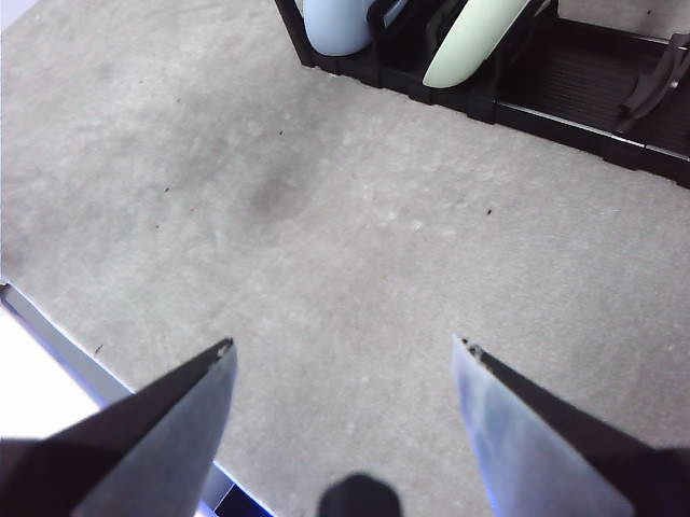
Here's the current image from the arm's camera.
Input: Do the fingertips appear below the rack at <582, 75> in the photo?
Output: Yes.
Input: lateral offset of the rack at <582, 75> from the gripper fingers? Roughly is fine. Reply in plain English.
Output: Approximately 19 centimeters right.
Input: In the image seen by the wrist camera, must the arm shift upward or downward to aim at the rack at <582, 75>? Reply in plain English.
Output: Looks like up.
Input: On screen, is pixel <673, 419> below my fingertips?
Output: Yes.
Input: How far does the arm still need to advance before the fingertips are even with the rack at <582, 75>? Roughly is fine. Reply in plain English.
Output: 31 centimeters forward.
